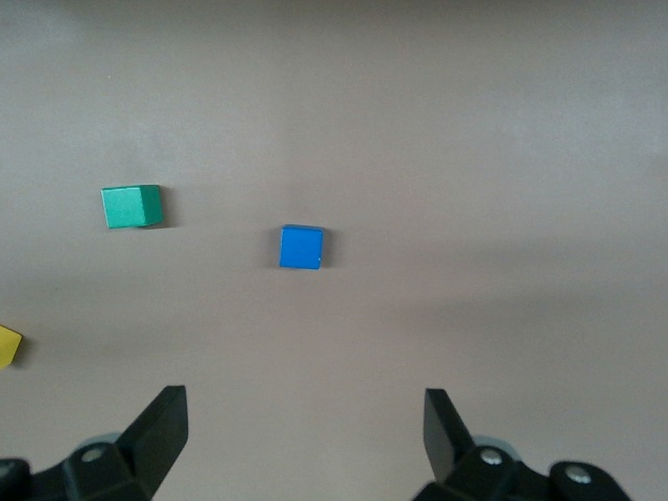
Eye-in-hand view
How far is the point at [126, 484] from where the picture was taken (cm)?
9.3 centimeters
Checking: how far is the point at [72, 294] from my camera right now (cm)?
55.8 centimeters
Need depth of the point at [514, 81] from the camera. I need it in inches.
20.2 inches
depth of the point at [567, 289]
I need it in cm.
55.8 centimeters
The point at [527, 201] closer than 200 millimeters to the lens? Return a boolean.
false
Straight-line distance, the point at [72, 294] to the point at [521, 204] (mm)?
628 millimeters
